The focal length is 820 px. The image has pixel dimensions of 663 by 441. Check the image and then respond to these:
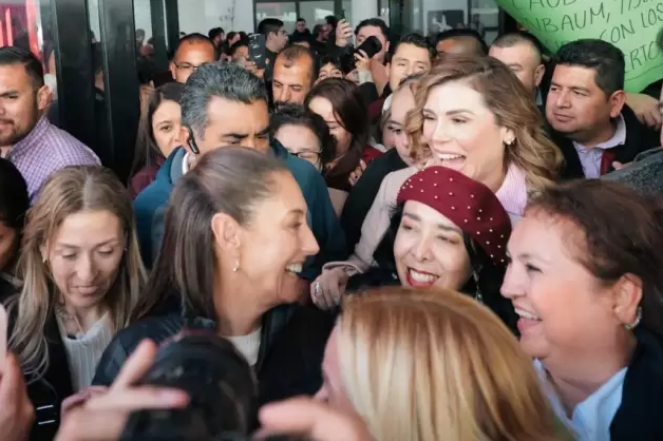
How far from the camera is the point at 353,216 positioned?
2.74m

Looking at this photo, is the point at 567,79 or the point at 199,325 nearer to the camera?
the point at 199,325

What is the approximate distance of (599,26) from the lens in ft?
9.63

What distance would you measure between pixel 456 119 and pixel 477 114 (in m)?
0.06

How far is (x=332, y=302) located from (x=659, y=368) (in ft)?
2.87

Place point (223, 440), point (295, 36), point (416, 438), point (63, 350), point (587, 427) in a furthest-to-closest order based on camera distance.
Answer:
point (295, 36)
point (63, 350)
point (587, 427)
point (416, 438)
point (223, 440)

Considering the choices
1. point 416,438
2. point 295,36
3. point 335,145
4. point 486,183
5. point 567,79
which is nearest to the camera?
point 416,438

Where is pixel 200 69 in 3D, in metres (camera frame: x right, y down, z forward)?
(-0.39, -0.45, 2.40)

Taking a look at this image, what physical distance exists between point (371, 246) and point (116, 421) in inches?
77.8

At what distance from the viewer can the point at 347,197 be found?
2.88 meters

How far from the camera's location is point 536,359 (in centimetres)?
152

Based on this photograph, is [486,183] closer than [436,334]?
No

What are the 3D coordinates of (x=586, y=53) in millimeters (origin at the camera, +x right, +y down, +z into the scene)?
(864, -568, 2790)

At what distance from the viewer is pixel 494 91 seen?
2178mm

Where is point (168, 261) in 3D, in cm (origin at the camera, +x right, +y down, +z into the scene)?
(-31, 8, 152)

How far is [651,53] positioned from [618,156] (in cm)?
42

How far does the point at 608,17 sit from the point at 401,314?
233cm

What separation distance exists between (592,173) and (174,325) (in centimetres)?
190

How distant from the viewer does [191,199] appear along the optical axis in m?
1.52

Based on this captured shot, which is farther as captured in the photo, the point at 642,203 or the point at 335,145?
the point at 335,145

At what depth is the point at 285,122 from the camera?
3.13 meters

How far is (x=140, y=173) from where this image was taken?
293 centimetres

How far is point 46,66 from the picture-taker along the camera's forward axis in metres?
2.98
